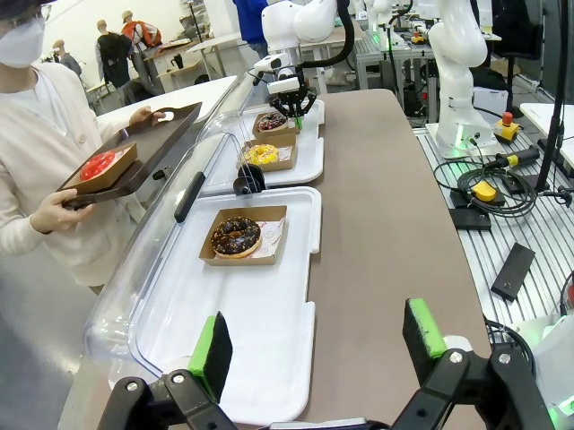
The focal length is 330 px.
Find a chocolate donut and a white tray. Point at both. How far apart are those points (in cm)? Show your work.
Chocolate donut: pixel (236, 237), depth ~ 57.3 cm
White tray: pixel (264, 305), depth ~ 48.7 cm
Gap in the image plane ~ 11.3 cm
Depth gap = 57.3 - 48.7 = 8.6 cm
Straight-line distance = sqrt(gap in the image plane**2 + depth gap**2) = sqrt(11.3**2 + 8.6**2) = 14.2 cm
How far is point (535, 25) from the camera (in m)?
1.769
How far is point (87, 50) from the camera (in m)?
3.665
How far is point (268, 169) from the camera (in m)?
0.756
